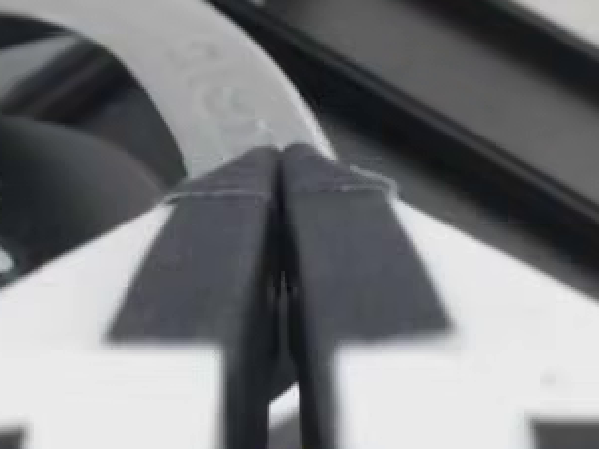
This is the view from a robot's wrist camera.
Depth estimate for the spot at pixel 111,218, please. (in centimetres) A rough figure will do.

It's roughly 21 centimeters from the lens.

I'd like the distance from the camera to the spot at pixel 497,329. (in centimetres) A rough figure will do.

About 7 centimeters from the camera.

Estimate the camera's range to the spot at pixel 36,323. (in centimetres) A rough figure will do.

Around 7 centimeters.

Please tell me the depth of the spot at pixel 20,80 as seen from the camera. (in centimetres) A rough figure will do.

Maybe 64 centimeters.

What's the distance between the spot at pixel 36,323 and the spot at pixel 503,220 in centimetres? A rough figure will do.

Just about 66 centimeters.

Guess how far the spot at pixel 461,88 is from the lens. (in centimetres) A rough figure will do.

Looks like 80 centimeters.

how far away is the spot at pixel 503,220 from the camera in this shot
(in centimetres) A rough figure will do.

The camera is 72 centimeters from the spot at pixel 503,220.

What is the distance between the camera and the spot at pixel 149,123 in centimetres? A rough figure will do.

Maybe 68 centimeters.

